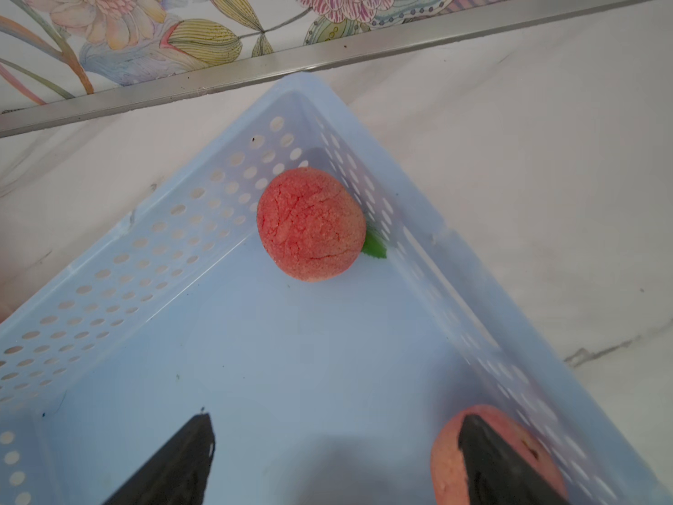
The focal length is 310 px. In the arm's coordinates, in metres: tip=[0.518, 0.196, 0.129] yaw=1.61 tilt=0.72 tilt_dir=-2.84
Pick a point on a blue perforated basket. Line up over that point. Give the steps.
Blue perforated basket: pixel (329, 372)
Where the gripper would land: (370, 385)
Gap right in the picture ≈ -0.027 m
Gap up in the picture ≈ 0.006 m
Picture right, in the arm's axes = (cos(yaw), sin(yaw)) = (cos(1.61), sin(1.61)) = (-0.039, 0.999)
Picture up, in the arm's axes = (-sin(yaw), cos(yaw)) = (-0.999, -0.039)
Move = gap right · picture right + gap up · picture up = -0.027 · (-0.039, 0.999) + 0.006 · (-0.999, -0.039) = (-0.005, -0.027) m
Goal = tip + move = (0.518, 0.196) + (-0.005, -0.027) = (0.513, 0.169) m
Distance to move = √((-0.005)² + (-0.027)²) = 0.027 m
Lined up to begin with (within 0.02 m)? 0.027 ≥ 0.02, so no
